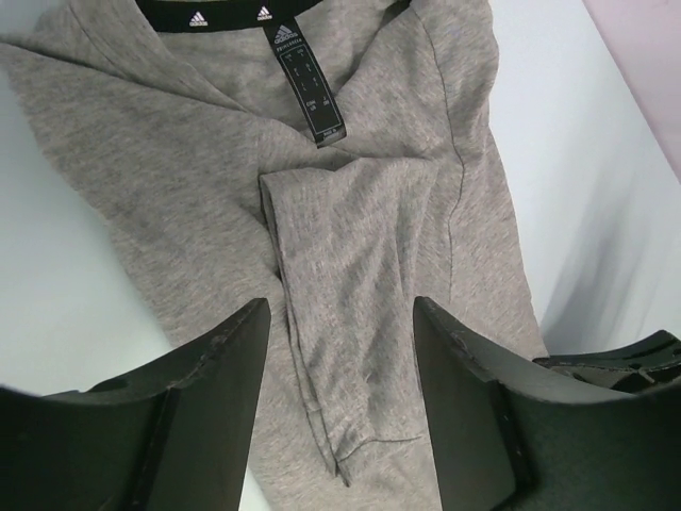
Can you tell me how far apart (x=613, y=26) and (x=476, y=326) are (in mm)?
278

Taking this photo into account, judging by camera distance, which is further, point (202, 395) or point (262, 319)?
point (262, 319)

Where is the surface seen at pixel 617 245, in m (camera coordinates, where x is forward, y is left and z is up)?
(0.445, -0.294, 0.009)

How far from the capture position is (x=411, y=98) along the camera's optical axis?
0.241 meters

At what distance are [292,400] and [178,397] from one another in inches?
6.24

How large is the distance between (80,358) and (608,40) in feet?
1.487

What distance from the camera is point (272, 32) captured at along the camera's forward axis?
19.3 cm

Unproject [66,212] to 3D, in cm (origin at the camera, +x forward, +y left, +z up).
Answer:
(16.3, 11.0, 1.6)

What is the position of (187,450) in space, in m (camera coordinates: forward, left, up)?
(0.074, 0.028, -0.036)

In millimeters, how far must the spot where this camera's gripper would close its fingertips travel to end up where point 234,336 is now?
50

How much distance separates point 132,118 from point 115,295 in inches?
2.91

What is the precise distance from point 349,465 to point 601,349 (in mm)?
362

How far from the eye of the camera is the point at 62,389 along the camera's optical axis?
17.1 centimetres

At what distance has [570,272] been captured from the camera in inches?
15.36

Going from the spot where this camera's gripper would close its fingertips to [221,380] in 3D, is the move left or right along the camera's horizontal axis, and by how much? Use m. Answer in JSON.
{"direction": "left", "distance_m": 0.026}

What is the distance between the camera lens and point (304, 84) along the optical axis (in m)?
0.200

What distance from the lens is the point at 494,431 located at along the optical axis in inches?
2.88

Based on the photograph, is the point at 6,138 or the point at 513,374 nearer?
the point at 513,374

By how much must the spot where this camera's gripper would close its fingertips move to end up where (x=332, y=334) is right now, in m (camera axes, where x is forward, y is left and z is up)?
(0.078, 0.005, -0.026)

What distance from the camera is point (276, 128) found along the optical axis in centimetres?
19.3

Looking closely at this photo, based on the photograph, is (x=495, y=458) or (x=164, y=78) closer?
(x=495, y=458)

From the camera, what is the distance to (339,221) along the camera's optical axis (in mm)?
213

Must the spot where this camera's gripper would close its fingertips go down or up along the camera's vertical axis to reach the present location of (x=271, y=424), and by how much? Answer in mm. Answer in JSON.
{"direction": "down", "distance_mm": 70}

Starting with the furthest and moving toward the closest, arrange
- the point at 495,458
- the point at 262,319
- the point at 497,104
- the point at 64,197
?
the point at 497,104
the point at 64,197
the point at 262,319
the point at 495,458

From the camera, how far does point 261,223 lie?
0.193 meters

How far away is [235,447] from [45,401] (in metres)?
0.073

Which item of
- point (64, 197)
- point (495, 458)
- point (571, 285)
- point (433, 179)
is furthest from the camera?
point (571, 285)
